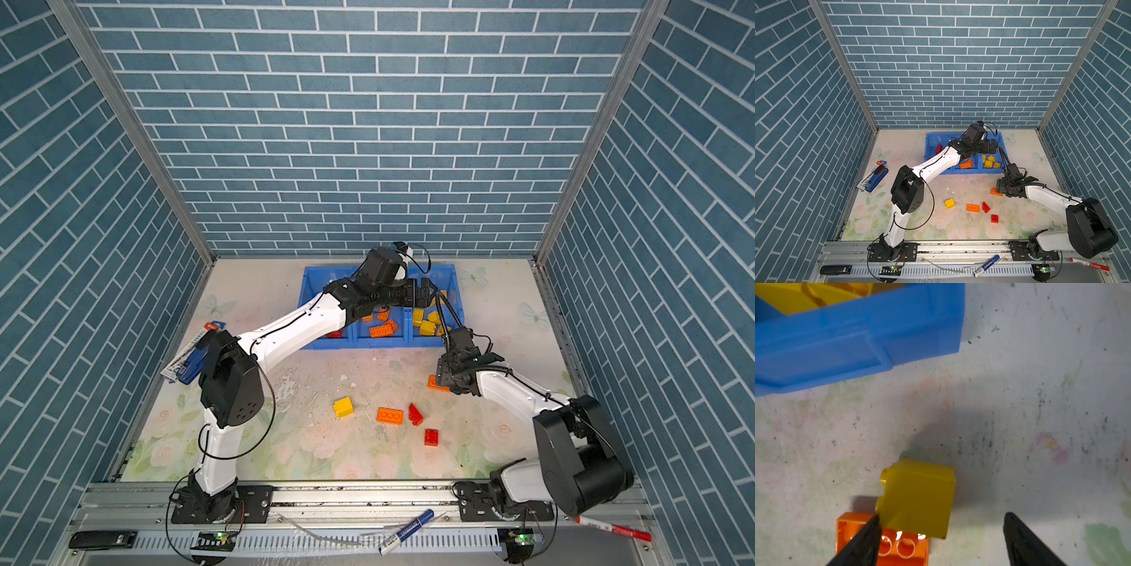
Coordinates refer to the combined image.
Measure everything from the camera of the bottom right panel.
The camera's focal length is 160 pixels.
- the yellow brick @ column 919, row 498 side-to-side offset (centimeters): left 1.2
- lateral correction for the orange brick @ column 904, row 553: left
